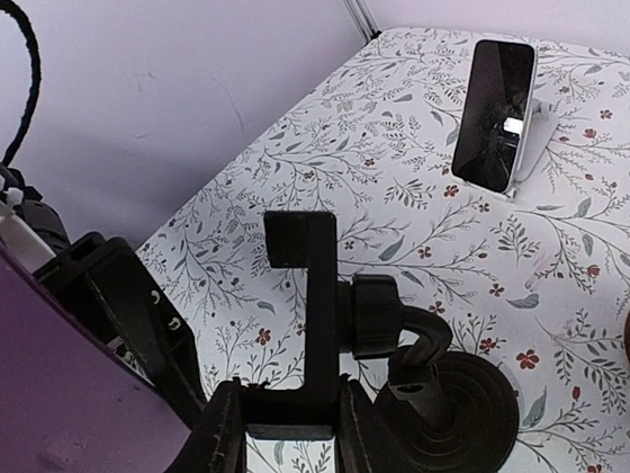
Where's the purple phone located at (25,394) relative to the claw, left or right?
Left, that's it.
